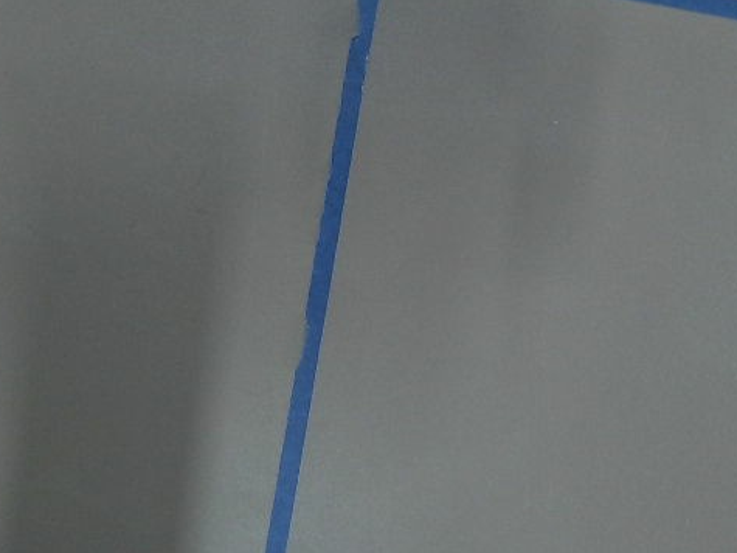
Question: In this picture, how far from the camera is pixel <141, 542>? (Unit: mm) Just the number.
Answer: 346

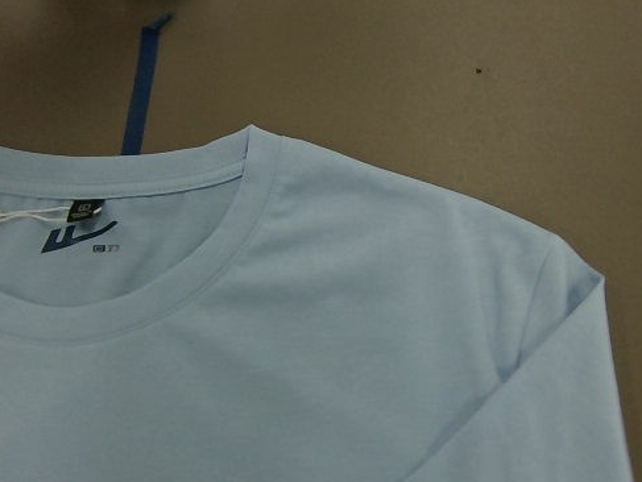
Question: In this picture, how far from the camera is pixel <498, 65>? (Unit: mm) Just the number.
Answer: 340

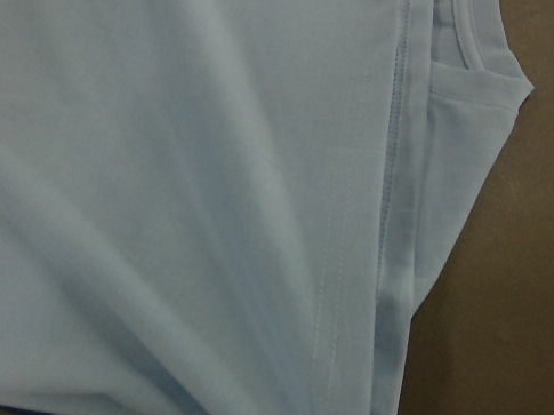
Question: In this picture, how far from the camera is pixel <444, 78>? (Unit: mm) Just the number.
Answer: 249

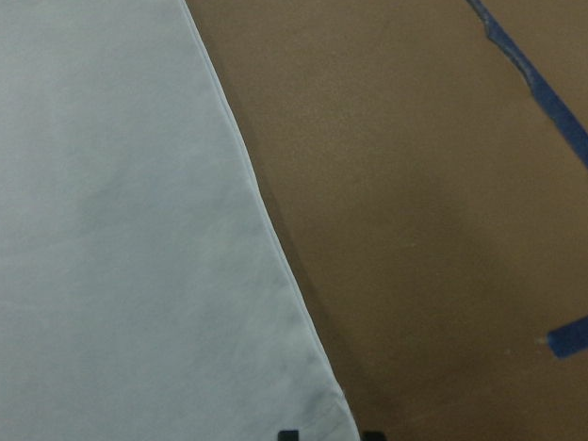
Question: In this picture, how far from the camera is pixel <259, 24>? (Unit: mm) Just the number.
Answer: 251

